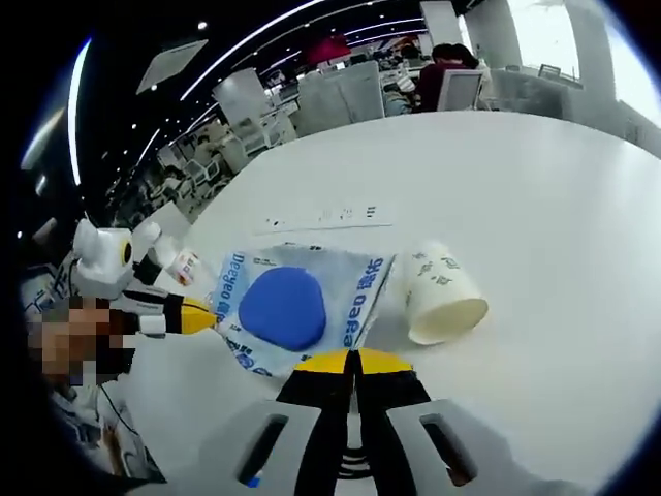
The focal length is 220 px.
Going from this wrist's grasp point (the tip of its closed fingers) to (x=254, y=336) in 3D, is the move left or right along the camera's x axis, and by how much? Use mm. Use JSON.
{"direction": "left", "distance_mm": 107}

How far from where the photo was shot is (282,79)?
8.440ft

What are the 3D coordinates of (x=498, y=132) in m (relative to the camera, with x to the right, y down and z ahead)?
(0.431, -0.341, 0.442)

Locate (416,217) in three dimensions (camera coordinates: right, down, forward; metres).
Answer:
(0.107, -0.053, 0.323)

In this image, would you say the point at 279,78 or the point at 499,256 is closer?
the point at 499,256

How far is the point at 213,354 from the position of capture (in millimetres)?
270

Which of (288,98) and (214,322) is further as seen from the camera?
(288,98)

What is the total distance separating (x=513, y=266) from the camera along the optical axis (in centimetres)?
21.4

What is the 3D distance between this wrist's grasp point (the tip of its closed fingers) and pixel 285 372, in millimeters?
95

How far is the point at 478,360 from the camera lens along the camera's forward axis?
0.548 feet

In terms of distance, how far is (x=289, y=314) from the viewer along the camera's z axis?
190 millimetres

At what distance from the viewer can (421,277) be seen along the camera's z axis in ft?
0.59

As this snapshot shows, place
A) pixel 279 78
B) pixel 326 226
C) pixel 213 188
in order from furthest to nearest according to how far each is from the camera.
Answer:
pixel 213 188, pixel 279 78, pixel 326 226

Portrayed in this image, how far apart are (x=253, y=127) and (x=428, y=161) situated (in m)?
3.26

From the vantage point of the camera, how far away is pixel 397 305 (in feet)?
0.79

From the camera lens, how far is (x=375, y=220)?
0.35 metres

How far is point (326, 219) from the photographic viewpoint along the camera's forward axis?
39.4 cm

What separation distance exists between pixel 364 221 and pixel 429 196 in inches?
4.75

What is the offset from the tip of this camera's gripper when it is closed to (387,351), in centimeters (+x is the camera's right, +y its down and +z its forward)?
(3.1, 4.9, 8.1)

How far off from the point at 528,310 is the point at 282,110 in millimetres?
3817

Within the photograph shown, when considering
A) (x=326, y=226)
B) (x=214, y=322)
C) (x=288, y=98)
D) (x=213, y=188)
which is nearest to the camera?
(x=214, y=322)

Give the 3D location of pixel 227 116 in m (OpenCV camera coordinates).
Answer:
(-3.025, -3.427, 4.091)

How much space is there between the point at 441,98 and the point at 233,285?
1388 millimetres

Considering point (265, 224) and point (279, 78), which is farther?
point (279, 78)

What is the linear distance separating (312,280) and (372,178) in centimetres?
31.7

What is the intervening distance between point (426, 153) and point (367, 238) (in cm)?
29.0

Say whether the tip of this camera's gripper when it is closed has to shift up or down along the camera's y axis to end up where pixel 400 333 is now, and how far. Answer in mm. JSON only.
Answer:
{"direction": "down", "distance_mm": 32}
